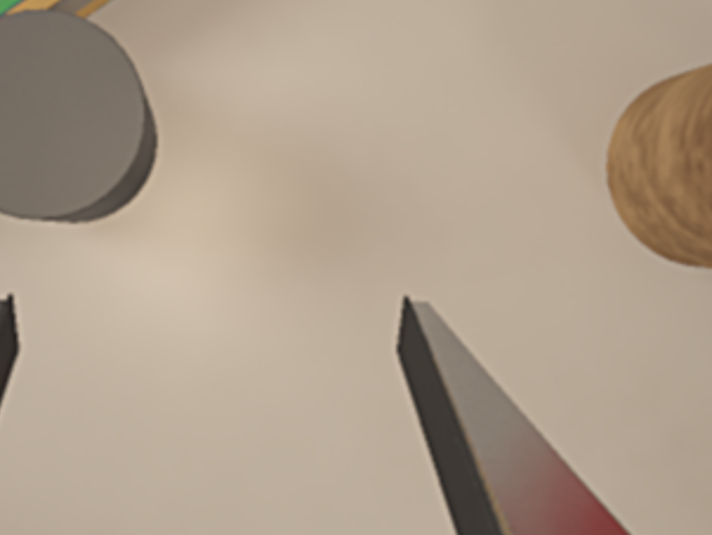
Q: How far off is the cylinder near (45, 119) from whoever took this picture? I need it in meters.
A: 0.13 m
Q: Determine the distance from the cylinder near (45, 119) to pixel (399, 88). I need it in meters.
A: 0.08 m
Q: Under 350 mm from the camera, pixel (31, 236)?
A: yes
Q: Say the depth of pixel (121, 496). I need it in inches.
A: 7 in
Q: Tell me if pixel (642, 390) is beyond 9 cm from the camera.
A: yes
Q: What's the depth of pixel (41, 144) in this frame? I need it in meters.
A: 0.13 m
